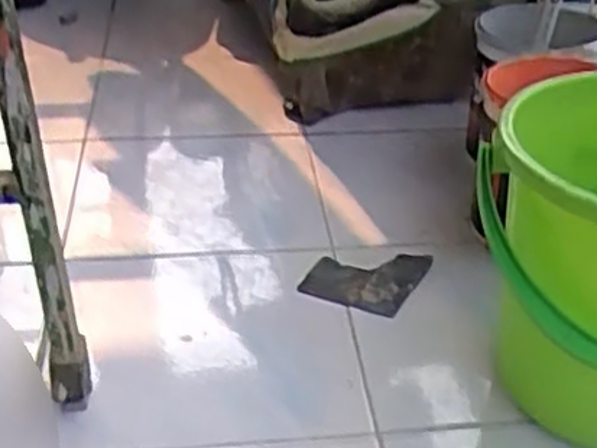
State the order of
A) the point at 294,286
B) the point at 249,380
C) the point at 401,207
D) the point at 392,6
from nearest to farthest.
1. the point at 249,380
2. the point at 294,286
3. the point at 401,207
4. the point at 392,6

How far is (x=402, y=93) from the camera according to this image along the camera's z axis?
60.06 inches

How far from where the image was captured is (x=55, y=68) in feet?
5.38

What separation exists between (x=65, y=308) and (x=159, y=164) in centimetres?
48.7

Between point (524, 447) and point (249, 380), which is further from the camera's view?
point (249, 380)

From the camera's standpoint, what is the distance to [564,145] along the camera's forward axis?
0.90 meters

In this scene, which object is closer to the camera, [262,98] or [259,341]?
[259,341]

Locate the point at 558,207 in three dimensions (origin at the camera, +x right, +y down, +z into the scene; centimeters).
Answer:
(19.1, -1.2, 66.0)

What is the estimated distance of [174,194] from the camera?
117.3 cm

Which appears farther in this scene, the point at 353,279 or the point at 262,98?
the point at 262,98

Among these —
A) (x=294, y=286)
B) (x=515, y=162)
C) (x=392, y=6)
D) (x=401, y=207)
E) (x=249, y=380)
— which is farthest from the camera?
(x=392, y=6)

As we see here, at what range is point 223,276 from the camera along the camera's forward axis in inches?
40.04

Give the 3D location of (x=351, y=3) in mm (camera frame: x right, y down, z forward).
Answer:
(83, -336, 1412)

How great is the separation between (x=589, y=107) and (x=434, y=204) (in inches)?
15.19

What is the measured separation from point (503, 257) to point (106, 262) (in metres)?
0.52

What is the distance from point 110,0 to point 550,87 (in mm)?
1250

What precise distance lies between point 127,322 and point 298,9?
0.59 metres

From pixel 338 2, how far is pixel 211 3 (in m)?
0.55

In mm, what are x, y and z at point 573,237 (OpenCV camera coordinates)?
(208, 10, 679)

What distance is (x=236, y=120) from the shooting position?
148.2 cm

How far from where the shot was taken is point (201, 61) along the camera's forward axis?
5.462 feet

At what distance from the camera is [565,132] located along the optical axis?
888 millimetres

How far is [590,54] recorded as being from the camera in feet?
3.66
